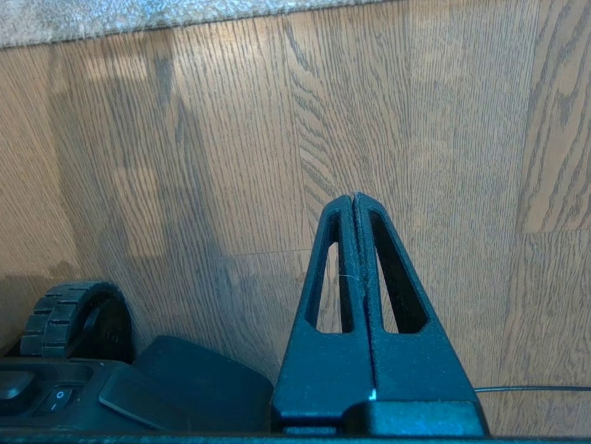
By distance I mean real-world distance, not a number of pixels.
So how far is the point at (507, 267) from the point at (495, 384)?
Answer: About 19.9 cm
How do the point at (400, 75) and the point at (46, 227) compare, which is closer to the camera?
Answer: The point at (400, 75)
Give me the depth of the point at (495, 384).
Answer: About 56.0 cm
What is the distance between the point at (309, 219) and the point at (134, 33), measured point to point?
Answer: About 27.6 cm
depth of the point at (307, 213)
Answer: About 48.7 cm
